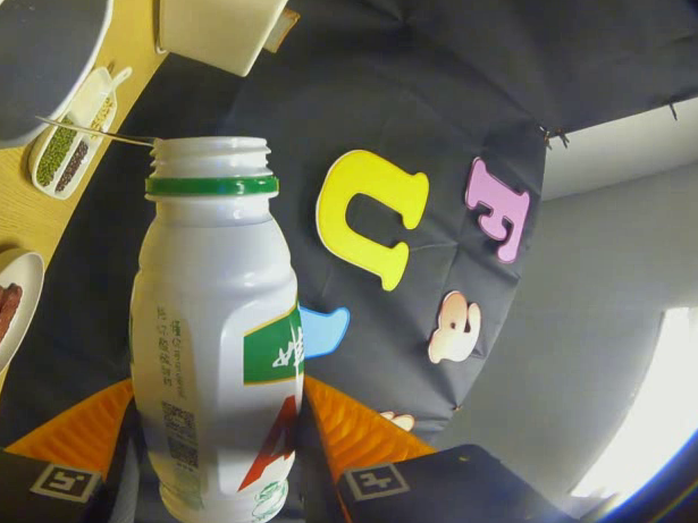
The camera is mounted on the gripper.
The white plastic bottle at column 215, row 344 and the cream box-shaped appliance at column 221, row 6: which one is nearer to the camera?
white plastic bottle
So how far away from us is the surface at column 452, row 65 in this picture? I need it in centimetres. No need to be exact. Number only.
110
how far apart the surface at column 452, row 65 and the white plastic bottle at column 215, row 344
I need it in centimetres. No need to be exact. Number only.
135
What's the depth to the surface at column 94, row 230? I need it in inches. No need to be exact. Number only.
24
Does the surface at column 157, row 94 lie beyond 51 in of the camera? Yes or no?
No.
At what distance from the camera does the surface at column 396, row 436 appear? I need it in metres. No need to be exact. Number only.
0.10
